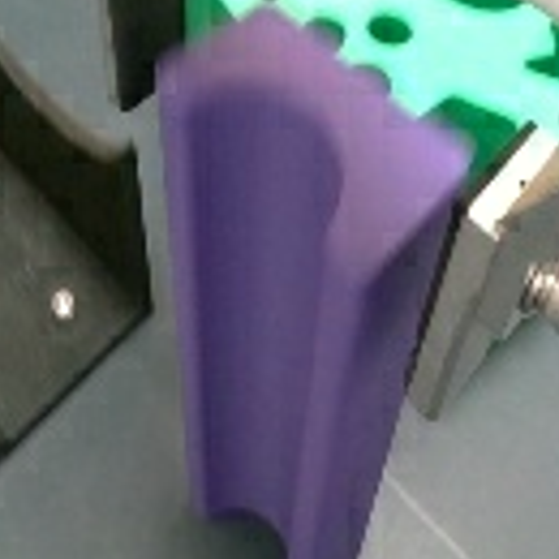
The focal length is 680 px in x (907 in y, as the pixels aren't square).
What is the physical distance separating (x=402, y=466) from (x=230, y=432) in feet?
0.271

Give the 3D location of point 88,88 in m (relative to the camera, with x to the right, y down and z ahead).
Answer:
(-0.107, -0.080, 0.374)

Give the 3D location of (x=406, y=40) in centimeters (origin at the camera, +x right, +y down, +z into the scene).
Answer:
(6.0, -8.6, 33.5)

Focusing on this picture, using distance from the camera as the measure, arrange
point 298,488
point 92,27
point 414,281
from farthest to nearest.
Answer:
point 92,27 → point 298,488 → point 414,281

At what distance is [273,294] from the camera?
0.591ft

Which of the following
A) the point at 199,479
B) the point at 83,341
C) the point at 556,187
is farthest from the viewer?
the point at 83,341

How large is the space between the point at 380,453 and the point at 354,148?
0.082 meters

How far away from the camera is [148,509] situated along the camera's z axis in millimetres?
255

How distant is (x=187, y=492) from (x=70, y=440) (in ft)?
0.167

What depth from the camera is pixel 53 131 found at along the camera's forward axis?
0.908 feet

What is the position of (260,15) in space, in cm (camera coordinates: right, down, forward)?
(-0.5, -4.5, 15.6)

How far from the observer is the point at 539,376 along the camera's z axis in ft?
0.976

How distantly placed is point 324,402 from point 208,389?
67 mm

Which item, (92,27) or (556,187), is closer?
(556,187)

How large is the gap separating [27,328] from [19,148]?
2.79 inches

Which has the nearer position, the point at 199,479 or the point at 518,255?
the point at 518,255

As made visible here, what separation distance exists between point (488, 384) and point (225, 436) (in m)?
0.127

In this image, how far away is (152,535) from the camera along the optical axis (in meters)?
0.250

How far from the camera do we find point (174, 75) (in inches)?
5.69

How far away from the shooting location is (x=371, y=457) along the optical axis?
0.185m

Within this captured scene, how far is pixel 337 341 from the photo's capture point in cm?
13.3

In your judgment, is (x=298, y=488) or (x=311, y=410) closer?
(x=311, y=410)

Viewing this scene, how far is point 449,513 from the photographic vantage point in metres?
0.263
